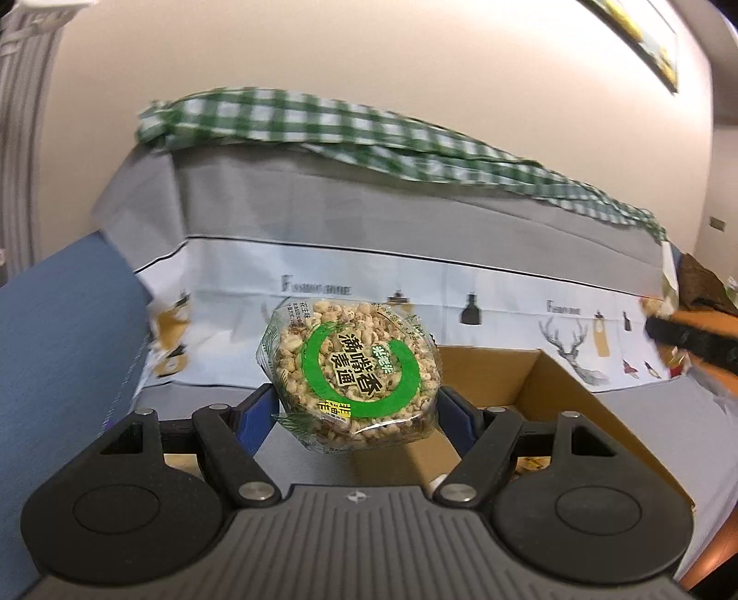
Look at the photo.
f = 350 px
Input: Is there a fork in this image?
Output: no
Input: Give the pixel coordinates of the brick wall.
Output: no brick wall in view
